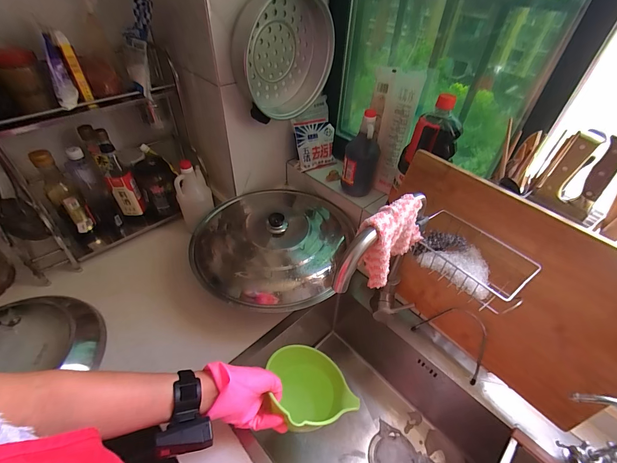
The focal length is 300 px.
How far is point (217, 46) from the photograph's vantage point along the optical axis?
68.3 cm

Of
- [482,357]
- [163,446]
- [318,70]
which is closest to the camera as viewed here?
[163,446]

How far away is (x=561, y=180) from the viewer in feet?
1.555

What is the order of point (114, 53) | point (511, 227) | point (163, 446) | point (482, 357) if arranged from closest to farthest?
point (163, 446) < point (511, 227) < point (482, 357) < point (114, 53)

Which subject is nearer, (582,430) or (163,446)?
(163,446)

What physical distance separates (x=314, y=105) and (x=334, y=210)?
30.2 centimetres

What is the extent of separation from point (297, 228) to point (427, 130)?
0.444 meters

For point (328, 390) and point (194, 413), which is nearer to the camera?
point (194, 413)

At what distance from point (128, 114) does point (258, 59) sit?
0.343 m

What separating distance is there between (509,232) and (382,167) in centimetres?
37.3

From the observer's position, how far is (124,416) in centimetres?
37.5

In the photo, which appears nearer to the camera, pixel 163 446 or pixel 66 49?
pixel 163 446

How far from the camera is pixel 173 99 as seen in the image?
2.561 feet

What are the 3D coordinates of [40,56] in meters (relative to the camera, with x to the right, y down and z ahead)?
(-0.536, -0.350, 0.605)

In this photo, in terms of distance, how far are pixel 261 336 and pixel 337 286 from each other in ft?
1.112

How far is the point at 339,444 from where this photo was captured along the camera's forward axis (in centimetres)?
70.5

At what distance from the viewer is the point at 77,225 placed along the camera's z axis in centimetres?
78.3

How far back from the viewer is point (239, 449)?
51.6 cm

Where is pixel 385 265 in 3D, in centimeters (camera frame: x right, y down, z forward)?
(11.0, 4.8, 43.3)

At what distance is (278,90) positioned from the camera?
781 millimetres

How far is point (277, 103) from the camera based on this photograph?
80.1cm

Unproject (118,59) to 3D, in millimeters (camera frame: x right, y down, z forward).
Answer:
(-426, -386, 678)

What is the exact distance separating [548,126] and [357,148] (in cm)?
36.9
